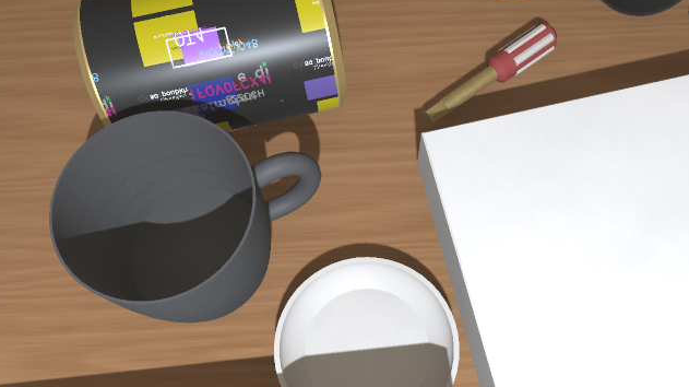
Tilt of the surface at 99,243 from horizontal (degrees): 85
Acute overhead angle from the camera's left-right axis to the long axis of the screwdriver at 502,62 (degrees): 36
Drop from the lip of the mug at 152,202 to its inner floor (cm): 6.6
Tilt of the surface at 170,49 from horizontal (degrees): 30
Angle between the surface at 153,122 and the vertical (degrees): 0
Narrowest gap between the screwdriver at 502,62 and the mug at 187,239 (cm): 7.0
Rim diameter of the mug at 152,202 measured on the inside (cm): 7.8
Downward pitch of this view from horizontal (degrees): 67
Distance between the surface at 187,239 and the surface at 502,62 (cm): 18.2
